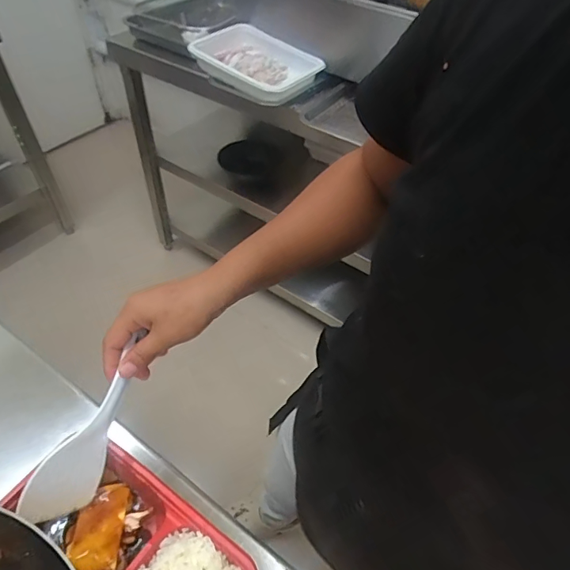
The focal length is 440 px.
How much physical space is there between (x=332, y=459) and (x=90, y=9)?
7.762ft

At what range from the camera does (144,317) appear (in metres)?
0.366

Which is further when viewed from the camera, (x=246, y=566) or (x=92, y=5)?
(x=92, y=5)

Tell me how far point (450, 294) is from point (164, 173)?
133.8 cm

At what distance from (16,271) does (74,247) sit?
0.227 metres

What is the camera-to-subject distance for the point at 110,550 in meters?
0.364

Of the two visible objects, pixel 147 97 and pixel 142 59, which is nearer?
pixel 142 59

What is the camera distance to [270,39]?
1.098 m

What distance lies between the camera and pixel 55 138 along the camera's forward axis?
2.128 m

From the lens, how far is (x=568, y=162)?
0.885 ft

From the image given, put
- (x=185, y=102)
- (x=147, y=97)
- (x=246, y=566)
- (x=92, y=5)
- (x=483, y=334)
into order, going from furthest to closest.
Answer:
(x=92, y=5), (x=185, y=102), (x=147, y=97), (x=246, y=566), (x=483, y=334)

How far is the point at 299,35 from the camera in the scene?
3.657 feet

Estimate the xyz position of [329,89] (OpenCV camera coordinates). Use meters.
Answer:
(0.100, -0.440, 0.989)

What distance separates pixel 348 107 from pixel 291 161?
41.1cm

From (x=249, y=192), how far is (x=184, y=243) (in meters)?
0.525

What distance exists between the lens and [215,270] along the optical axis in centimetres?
38.9

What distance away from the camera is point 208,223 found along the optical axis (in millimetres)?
1856

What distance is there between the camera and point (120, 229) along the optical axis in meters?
1.785

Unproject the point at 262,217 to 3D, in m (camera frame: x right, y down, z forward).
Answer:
(-0.070, -0.210, 1.368)

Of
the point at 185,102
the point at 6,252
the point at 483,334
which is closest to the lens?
the point at 483,334

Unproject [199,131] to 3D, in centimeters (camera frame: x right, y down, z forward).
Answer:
(-29.0, -52.4, 150.1)

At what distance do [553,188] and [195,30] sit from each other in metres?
1.011
